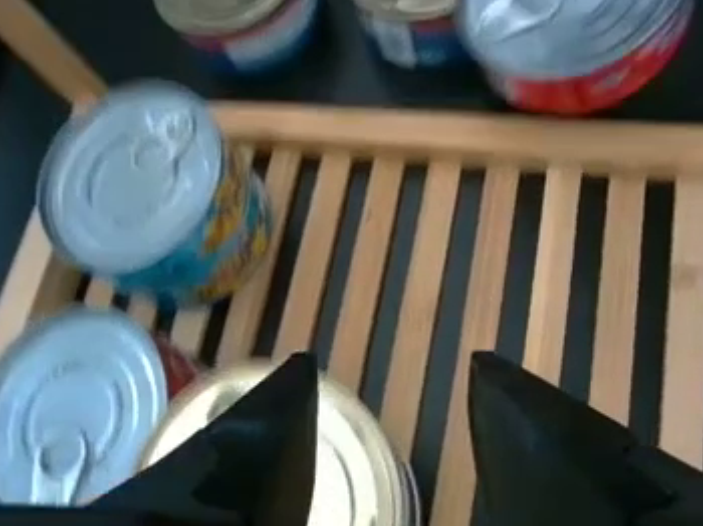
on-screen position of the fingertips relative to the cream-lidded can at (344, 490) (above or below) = above
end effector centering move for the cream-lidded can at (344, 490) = left 0.9 centimetres / down 9.3 centimetres
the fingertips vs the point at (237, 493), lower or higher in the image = higher
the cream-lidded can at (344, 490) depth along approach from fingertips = 8.8 centimetres
